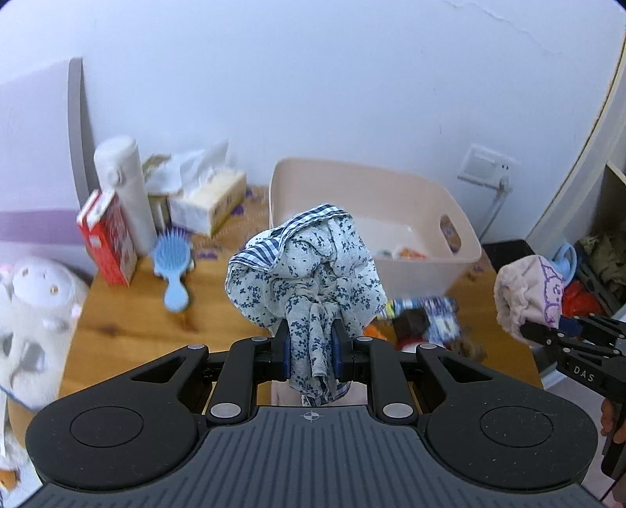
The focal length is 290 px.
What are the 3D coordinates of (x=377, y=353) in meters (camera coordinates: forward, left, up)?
(0.091, -0.023, -0.030)

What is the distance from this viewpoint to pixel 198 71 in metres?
0.412

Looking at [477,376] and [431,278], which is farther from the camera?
[431,278]

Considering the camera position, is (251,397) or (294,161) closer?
(251,397)

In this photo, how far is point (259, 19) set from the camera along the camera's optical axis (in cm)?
34.7

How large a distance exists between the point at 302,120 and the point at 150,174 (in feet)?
0.975

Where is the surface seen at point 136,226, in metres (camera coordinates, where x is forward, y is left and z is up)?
(0.405, 0.270, 0.055)

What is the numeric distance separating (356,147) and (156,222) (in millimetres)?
395

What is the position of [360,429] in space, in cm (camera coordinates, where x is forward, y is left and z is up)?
(5.6, -1.2, -3.7)

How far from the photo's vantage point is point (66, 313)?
42.6 cm

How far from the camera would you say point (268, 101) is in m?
0.463

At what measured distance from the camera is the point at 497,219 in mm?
629

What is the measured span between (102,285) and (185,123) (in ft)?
1.102

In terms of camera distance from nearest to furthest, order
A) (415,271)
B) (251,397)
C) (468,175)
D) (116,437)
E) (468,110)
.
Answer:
(116,437) → (251,397) → (415,271) → (468,110) → (468,175)

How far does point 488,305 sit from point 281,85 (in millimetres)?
547

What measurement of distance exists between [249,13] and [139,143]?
1.144 ft

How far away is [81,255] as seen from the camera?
512mm

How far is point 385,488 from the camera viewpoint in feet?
0.128

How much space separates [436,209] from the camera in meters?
0.487

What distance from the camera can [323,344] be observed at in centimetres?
12.0

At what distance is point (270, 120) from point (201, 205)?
0.202 metres

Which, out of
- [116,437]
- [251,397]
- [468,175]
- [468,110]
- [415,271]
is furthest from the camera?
[468,175]

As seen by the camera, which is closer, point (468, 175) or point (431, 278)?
point (431, 278)
